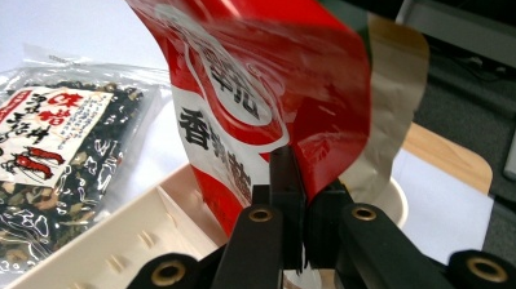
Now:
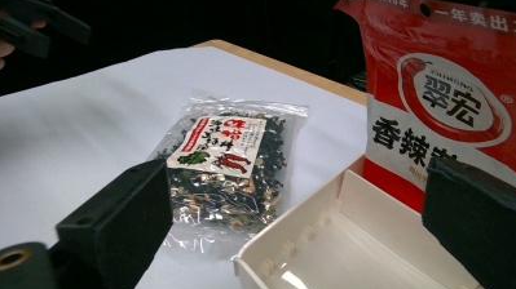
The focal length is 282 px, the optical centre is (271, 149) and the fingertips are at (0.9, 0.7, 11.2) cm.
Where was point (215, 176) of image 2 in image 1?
[0, 186]
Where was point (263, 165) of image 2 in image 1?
[84, 164]
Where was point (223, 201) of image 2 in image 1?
[1, 226]
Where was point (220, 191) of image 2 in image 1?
[2, 210]
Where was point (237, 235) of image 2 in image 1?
[13, 276]
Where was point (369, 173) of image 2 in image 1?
[200, 181]
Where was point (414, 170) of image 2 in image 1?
[230, 180]
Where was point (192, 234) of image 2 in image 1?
out of view
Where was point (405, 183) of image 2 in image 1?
[229, 196]
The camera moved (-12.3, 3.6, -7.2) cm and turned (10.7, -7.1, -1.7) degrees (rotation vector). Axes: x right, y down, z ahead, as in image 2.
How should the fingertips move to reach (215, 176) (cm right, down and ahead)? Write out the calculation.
In image 1: (0, 186)
Lens distortion: small
Corrected for the turn = (0, 186) rotated by (-10.7, 7.1, 1.7) degrees = (50, 228)
Disparity in x = 50 - 215 = -165 px
Pixels from centre = 50 - 271 = -221 px
Depth = (focal length · move right - pixels from centre · move ahead) / disparity = (282 · (-12.3) - (-221) · (-7.2)) / (-165) = (-3468.6 - 1591.2) / (-165) = -5059.8 / (-165) = 30.7 cm
Right of the camera = (x - centre x) · depth / focal length = (215 - 271) · 30.7 / 282 = -6.1 cm
Down from the camera = (y - centre y) · depth / focal length = (176 - 149) · 30.7 / 282 = 2.9 cm
Offset = (right, down, depth) - fingertips = (-6.1, 2.9, 30.7) - (0.9, 0.7, 11.2) = (-7.0, 2.2, 19.5) cm
Between the fingers? no
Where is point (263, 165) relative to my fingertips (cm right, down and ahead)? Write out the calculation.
In image 1: (84, 164)
Lens distortion: small
Corrected for the turn = (84, 164) rotated by (-10.7, 7.1, 1.7) degrees = (126, 210)
Disparity in x = 126 - 263 = -137 px
Pixels from centre = 126 - 271 = -145 px
Depth = (focal length · move right - pixels from centre · move ahead) / disparity = (282 · (-12.3) - (-145) · (-7.2)) / (-137) = (-3468.6 - 1044) / (-137) = -4512.6 / (-137) = 32.9 cm
Right of the camera = (x - centre x) · depth / focal length = (263 - 271) · 32.9 / 282 = -0.9 cm
Down from the camera = (y - centre y) · depth / focal length = (165 - 149) · 32.9 / 282 = 1.9 cm
Offset = (right, down, depth) - fingertips = (-0.9, 1.9, 32.9) - (0.9, 0.7, 11.2) = (-1.8, 1.2, 21.7) cm
Between the fingers? no
